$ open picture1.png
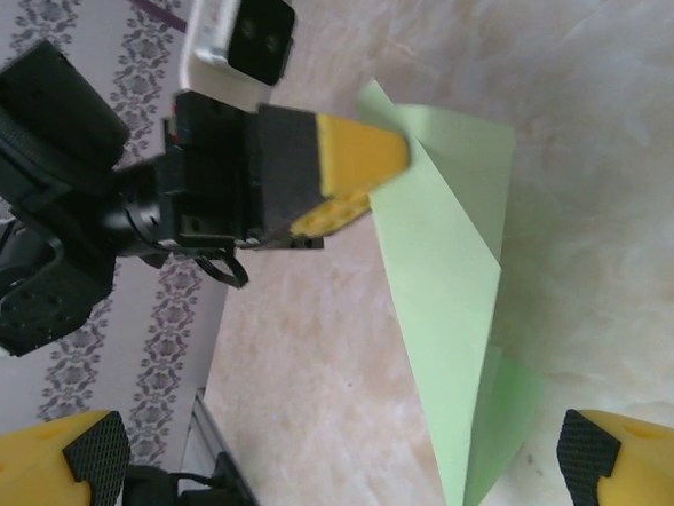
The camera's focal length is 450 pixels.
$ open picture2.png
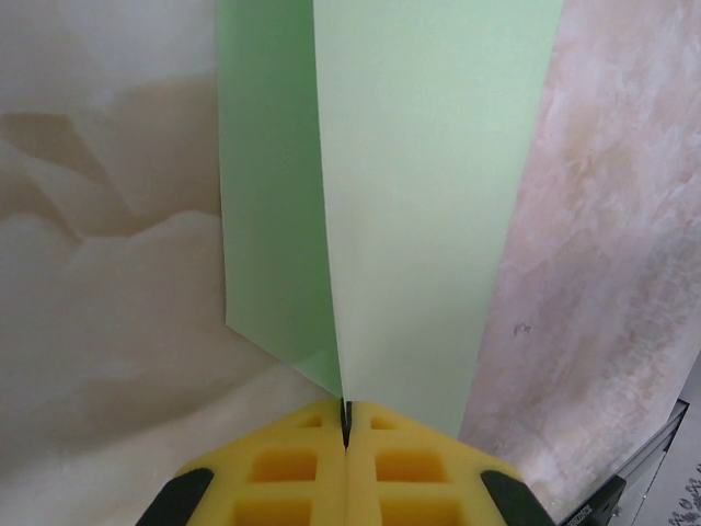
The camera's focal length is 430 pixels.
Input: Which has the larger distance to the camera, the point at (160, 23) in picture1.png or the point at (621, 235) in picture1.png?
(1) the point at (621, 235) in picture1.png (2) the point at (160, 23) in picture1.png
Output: 2
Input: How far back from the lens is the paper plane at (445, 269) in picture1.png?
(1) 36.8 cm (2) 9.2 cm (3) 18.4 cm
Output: 3
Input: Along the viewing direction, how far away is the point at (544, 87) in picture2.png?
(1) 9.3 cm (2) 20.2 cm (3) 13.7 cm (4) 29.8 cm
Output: 3
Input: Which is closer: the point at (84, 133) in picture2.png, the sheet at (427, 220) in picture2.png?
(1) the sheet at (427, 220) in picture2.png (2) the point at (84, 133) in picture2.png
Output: 2
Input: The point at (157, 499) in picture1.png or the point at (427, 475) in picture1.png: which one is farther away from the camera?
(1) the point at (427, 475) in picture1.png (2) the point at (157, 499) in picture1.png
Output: 2
